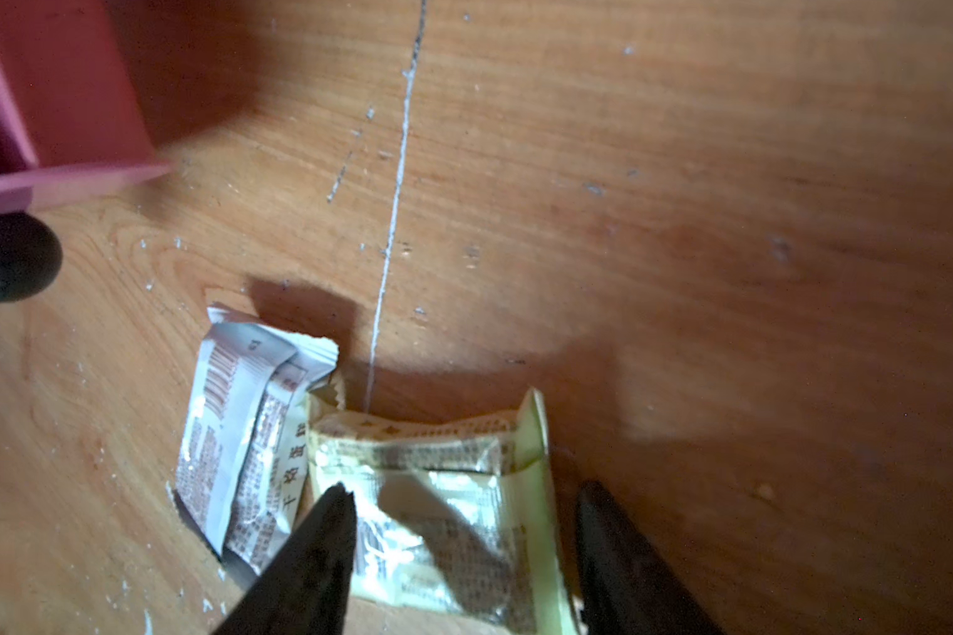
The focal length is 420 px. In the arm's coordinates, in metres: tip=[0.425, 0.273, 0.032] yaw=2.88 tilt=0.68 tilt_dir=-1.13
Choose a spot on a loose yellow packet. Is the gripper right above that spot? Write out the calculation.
Loose yellow packet: at (439, 525)
Where the gripper would land: (466, 508)
Gap right in the image ≈ -0.004 m
Gap up in the image ≈ -0.002 m
Image right, in the arm's axes = (cos(yaw), sin(yaw)) = (cos(2.88), sin(2.88)) = (-0.966, 0.259)
Image up, in the arm's axes = (-sin(yaw), cos(yaw)) = (-0.259, -0.966)
Move = gap right * image right + gap up * image up = -0.004 * (-0.966, 0.259) + (-0.002) * (-0.259, -0.966) = (0.004, 0.001) m
New position = tip + move = (0.425, 0.273) + (0.004, 0.001) = (0.429, 0.274) m
Length of the move = sqrt(0.004^2 + 0.001^2) = 0.004 m
Lined up (within 0.02 m)? 0.004 < 0.02, so yes
